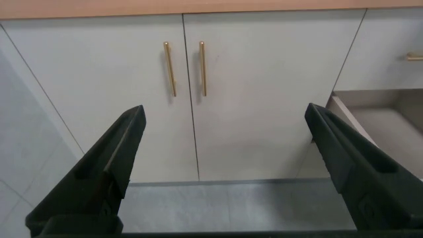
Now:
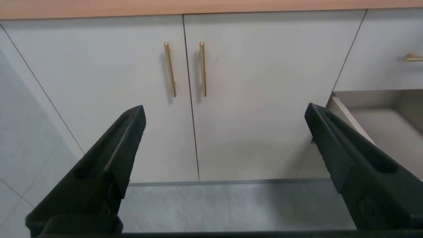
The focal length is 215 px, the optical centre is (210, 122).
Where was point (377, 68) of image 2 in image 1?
[377, 67]
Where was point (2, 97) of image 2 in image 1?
[1, 97]
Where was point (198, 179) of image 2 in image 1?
[198, 179]
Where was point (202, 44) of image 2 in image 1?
[202, 43]
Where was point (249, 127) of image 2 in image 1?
[249, 127]
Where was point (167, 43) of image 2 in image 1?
[167, 43]
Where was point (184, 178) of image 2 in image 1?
[184, 178]
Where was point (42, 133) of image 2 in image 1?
[42, 133]
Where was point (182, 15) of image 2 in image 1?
[182, 14]
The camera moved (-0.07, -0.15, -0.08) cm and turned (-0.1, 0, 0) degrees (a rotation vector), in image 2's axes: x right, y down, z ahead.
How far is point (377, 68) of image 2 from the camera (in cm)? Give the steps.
Match in image 1: (377, 67)
Lens distortion: small
Corrected for the turn = (377, 67) rotated by (0.1, 0, 0) degrees = (377, 67)
Shift in y = 67 − 68 = -1 px, too small to triangulate
Depth ≈ 56.1 cm
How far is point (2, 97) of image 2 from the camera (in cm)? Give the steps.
Match in image 1: (1, 97)
Lens distortion: small
Corrected for the turn = (1, 97) rotated by (0.1, 0, 0) degrees = (1, 97)
Shift in x = 1 − 2 = -1 px, too small to triangulate
Depth ≈ 46.8 cm
